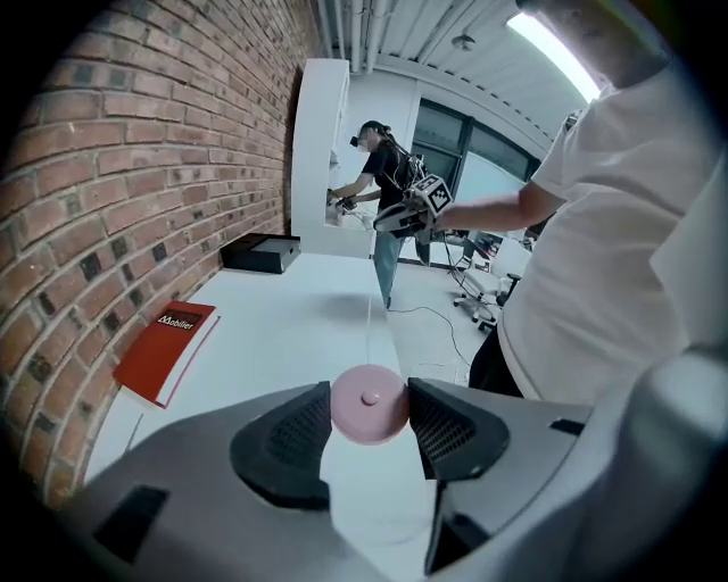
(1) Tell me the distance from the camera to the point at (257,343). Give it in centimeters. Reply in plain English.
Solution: Around 33.1 centimetres.
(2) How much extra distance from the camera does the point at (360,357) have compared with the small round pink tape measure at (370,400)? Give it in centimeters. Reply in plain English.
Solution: by 26.6 centimetres
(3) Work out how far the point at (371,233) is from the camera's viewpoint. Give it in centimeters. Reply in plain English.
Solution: That's 120.5 centimetres.
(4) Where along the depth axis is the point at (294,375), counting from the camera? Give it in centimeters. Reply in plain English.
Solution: Around 29.3 centimetres.
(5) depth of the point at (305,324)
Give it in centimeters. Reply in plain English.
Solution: 40.4 centimetres.
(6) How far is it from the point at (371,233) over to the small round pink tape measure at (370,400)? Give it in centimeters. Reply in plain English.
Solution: Estimated: 122.9 centimetres.
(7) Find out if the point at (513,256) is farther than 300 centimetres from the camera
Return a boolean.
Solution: False
